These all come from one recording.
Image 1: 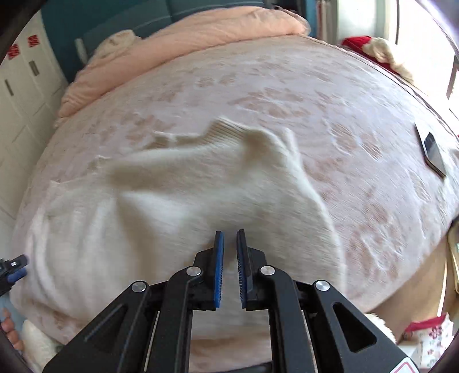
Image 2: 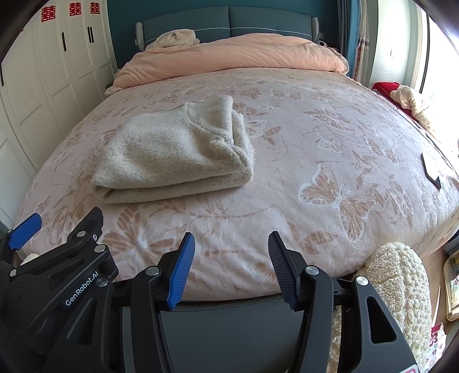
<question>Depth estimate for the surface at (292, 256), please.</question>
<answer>9 cm.</answer>
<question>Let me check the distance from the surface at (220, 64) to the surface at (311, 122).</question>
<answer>77 cm.</answer>
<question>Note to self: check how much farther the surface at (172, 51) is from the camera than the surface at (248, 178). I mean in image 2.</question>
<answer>58 cm.</answer>
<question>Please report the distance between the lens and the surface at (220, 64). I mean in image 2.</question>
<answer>84 cm.</answer>
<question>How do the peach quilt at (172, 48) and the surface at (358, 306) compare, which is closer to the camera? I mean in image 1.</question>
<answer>The surface at (358, 306).</answer>
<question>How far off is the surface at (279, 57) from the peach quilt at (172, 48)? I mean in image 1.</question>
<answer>56 cm.</answer>
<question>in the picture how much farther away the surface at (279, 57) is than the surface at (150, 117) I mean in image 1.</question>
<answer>15 cm.</answer>
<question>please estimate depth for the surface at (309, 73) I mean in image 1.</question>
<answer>39 cm.</answer>
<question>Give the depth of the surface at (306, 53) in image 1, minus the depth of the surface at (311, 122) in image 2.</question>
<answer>14 cm.</answer>
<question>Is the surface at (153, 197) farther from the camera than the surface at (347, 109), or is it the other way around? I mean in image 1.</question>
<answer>The surface at (347, 109).</answer>
